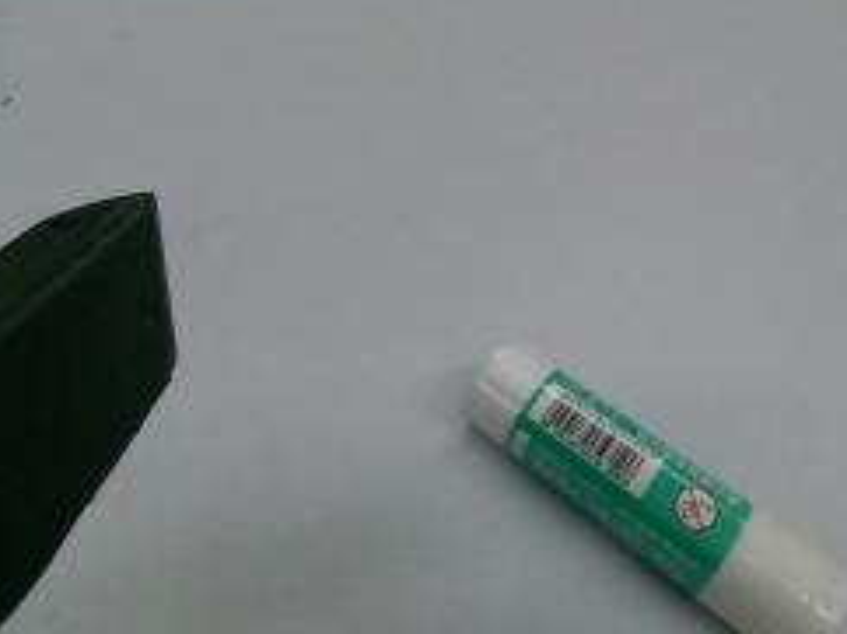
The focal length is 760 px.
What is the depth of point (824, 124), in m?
0.35
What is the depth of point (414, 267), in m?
0.25
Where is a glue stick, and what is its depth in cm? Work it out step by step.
Position in the image: (726, 551)
Opposite edges: (628, 543), (686, 460)
Apparent span = sqrt((686 - 628)^2 + (543 - 460)^2) = 101 px
Physical span: about 2.5 cm
Depth = focal length * physical span / apparent span = 760 * 2.5 / 101 = 18.8 cm
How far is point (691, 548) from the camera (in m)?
0.18
